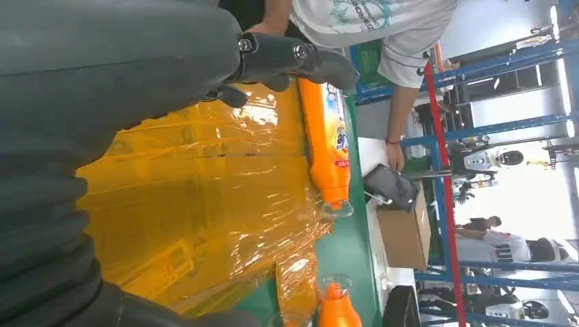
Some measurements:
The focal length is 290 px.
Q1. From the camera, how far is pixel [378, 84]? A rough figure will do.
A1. It's about 250 cm away.

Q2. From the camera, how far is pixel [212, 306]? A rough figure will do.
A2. It's about 32 cm away.

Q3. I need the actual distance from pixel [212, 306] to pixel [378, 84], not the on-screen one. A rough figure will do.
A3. approx 248 cm

